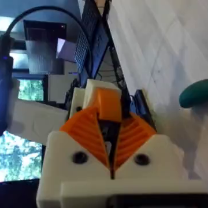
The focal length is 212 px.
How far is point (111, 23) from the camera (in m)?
0.785
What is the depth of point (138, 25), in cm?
55.1
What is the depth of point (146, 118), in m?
0.480
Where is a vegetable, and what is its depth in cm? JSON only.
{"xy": [203, 92], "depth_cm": 27.8}
